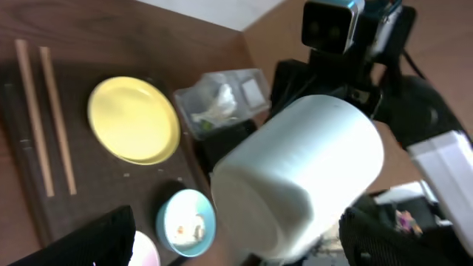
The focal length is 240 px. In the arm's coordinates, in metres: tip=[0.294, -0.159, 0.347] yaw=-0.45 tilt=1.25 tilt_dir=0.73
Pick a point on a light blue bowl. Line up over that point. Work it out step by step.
Light blue bowl: at (188, 202)
Spot straight below the gripper: below the image
Error right in the image ≈ 0.223 m
Error up in the image ≈ 0.140 m
Image right, in the arm's axes = (cos(yaw), sin(yaw)) = (cos(-0.45), sin(-0.45)) = (0.900, -0.435)
Image up, in the arm's axes = (-sin(yaw), cos(yaw)) = (0.435, 0.900)
Move = error right · image right + error up · image up = 0.223 · (0.900, -0.435) + 0.140 · (0.435, 0.900) = (0.262, 0.029) m
Goal = tip + move = (0.294, -0.159) + (0.262, 0.029) = (0.556, -0.130) m
Length of the move = √(0.262² + 0.029²) = 0.264 m
Lined up before moving (within 0.02 m)? 0.264 ≥ 0.02, so no
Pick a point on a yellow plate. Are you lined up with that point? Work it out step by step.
Yellow plate: at (134, 121)
Spot straight below the gripper: below the image
Error right in the image ≈ 0.076 m
Error up in the image ≈ 0.269 m
Image right, in the arm's axes = (cos(yaw), sin(yaw)) = (cos(-0.45), sin(-0.45)) = (0.900, -0.435)
Image up, in the arm's axes = (-sin(yaw), cos(yaw)) = (0.435, 0.900)
Move = error right · image right + error up · image up = 0.076 · (0.900, -0.435) + 0.269 · (0.435, 0.900) = (0.185, 0.209) m
Goal = tip + move = (0.294, -0.159) + (0.185, 0.209) = (0.479, 0.050) m
Length of the move = √(0.185² + 0.209²) = 0.279 m
Lined up (within 0.02 m)? 0.279 ≥ 0.02, so no
